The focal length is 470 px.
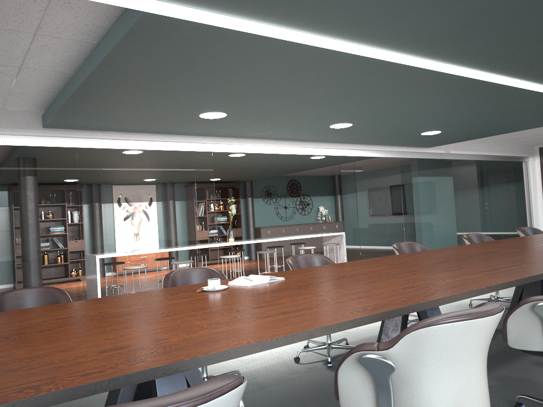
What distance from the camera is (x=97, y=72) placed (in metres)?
2.91

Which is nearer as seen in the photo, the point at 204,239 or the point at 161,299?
the point at 161,299

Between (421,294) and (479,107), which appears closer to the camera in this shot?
(421,294)

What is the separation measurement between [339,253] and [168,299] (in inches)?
276

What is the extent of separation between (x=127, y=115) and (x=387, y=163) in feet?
14.3

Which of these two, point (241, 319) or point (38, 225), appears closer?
point (241, 319)

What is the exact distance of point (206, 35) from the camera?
2.44 metres

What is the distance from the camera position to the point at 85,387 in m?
1.10

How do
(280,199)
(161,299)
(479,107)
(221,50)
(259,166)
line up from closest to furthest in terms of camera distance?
(161,299), (221,50), (479,107), (259,166), (280,199)

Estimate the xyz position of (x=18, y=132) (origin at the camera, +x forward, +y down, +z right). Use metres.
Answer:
(4.29, -0.65, -2.31)

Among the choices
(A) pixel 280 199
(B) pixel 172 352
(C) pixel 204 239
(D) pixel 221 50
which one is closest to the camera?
(B) pixel 172 352

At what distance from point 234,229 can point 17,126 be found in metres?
7.73

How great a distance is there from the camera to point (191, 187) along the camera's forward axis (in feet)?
17.5

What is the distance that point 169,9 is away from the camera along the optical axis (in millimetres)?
2088

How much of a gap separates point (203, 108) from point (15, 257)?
7.24 feet

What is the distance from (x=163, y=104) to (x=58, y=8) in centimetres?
143

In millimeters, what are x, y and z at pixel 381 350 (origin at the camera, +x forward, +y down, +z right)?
(1443, 450, 338)

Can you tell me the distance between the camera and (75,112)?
3.88 metres

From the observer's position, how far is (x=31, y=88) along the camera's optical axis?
12.0 ft

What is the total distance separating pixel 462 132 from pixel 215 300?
5163mm

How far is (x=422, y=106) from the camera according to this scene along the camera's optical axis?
4490 mm

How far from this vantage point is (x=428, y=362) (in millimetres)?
1383

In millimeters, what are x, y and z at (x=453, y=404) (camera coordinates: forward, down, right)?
(1393, 595, 540)
